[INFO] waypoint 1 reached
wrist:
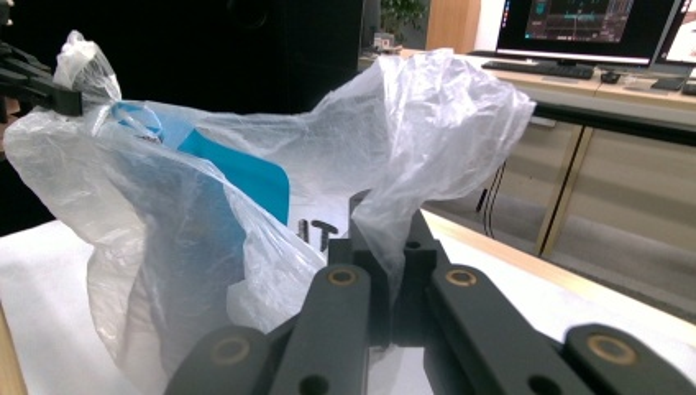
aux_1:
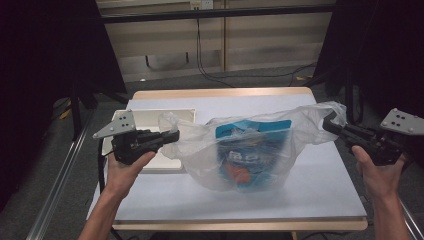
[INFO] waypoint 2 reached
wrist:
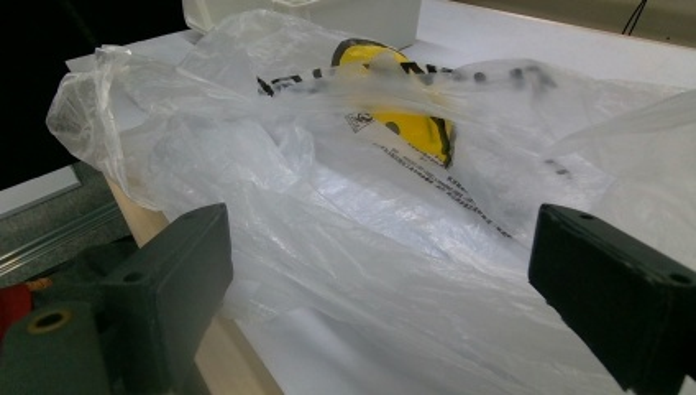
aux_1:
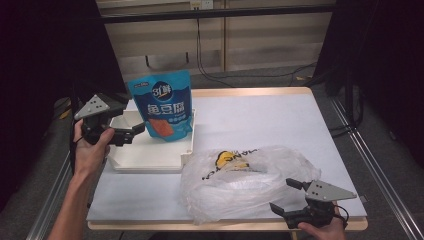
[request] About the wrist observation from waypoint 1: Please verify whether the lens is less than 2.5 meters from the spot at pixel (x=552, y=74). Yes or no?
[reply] yes
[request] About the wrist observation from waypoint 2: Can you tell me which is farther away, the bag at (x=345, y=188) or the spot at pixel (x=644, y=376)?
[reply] the bag at (x=345, y=188)
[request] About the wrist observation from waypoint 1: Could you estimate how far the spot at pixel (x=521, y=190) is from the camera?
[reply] 1.52 meters
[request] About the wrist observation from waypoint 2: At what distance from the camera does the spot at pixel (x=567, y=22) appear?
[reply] 1.33 meters
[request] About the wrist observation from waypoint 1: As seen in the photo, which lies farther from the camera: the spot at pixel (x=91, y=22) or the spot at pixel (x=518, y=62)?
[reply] the spot at pixel (x=518, y=62)
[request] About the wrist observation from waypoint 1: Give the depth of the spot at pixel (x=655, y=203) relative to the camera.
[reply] 1.26 meters
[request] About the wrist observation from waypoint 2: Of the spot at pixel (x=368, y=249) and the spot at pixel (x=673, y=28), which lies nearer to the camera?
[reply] the spot at pixel (x=368, y=249)
